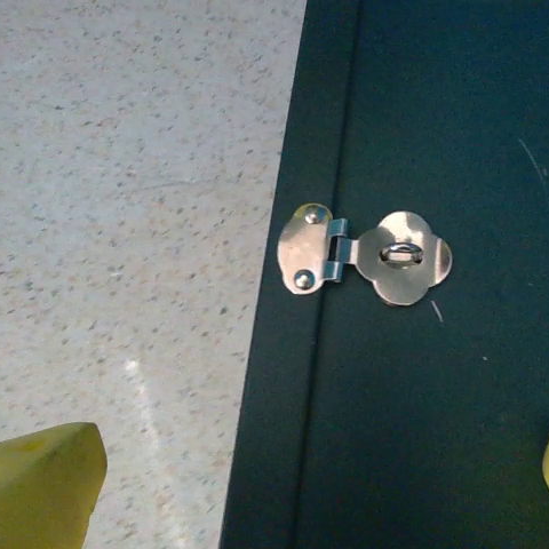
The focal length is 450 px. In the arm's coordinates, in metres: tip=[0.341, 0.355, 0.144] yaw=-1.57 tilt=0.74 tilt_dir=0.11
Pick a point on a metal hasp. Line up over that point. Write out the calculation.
Metal hasp: at (398, 256)
Going straight down, the gripper lands at: (330, 441)
Gap right in the image ≈ 0.017 m
Gap up in the image ≈ 0.043 m
Image right, in the arm's axes = (cos(yaw), sin(yaw)) = (cos(-1.57), sin(-1.57)) = (0.001, -1.000)
Image up, in the arm's axes = (-sin(yaw), cos(yaw)) = (1.000, 0.001)
Move = gap right * image right + gap up * image up = 0.017 * (0.001, -1.000) + 0.043 * (1.000, 0.001) = (0.043, -0.017) m
New position = tip + move = (0.341, 0.355) + (0.043, -0.017) = (0.384, 0.338) m
Length of the move = sqrt(0.043^2 + (-0.017)^2) = 0.046 m
Lined up before the move (within 0.02 m)? 0.046 >= 0.02, so no
